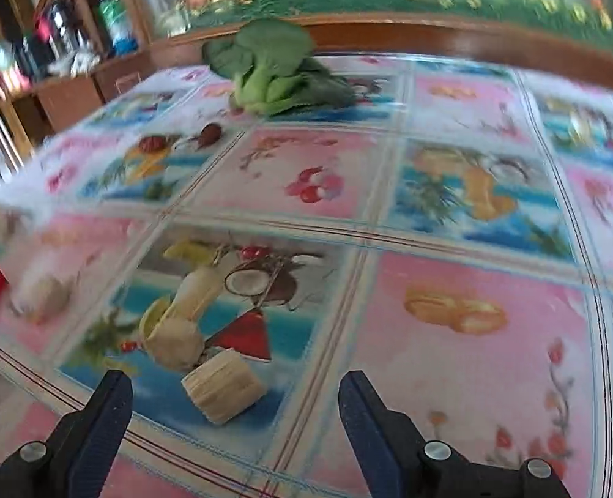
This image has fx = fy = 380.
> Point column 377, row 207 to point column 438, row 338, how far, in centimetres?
10 cm
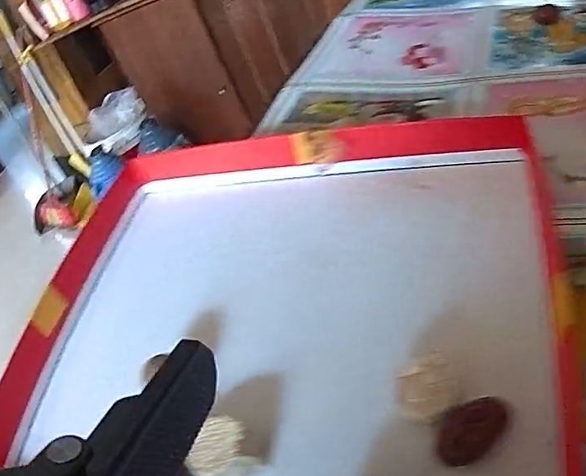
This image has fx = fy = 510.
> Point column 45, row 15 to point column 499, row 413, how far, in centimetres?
201 cm
